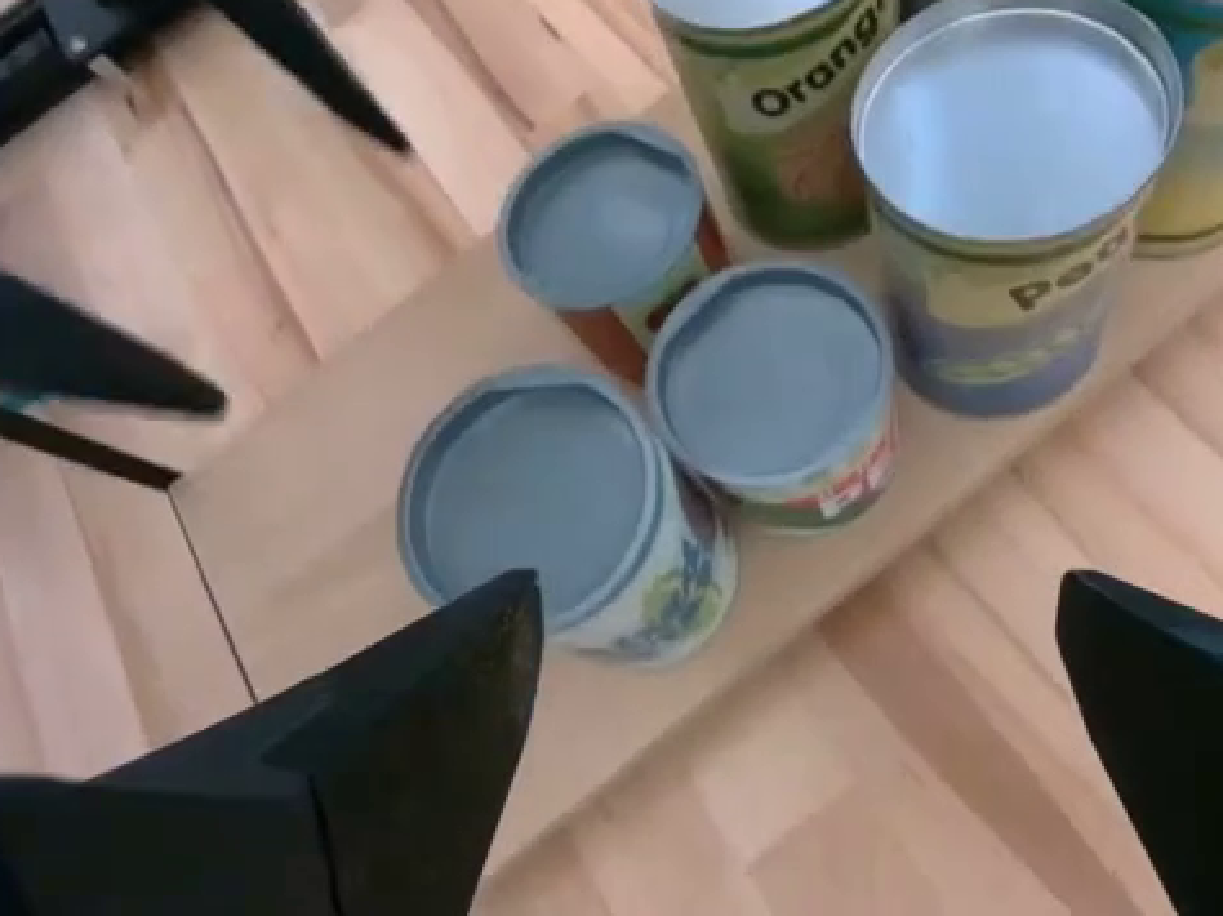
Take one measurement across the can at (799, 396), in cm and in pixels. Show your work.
Physical span ≈ 6.4 cm
Opposite edges: (648, 396), (894, 396)
Span in pixels = 894 − 648 = 246 px
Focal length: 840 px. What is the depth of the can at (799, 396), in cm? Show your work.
Depth = focal length × physical span ÷ span in pixels = 840 × 6.4 ÷ 246 = 21.9 cm
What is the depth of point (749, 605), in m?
0.256
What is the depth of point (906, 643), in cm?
28.3
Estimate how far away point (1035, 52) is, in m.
0.187
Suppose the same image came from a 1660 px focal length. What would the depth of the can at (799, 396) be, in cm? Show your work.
Depth = focal length × physical span ÷ span in pixels = 1660 × 6.4 ÷ 246 = 43.2 cm
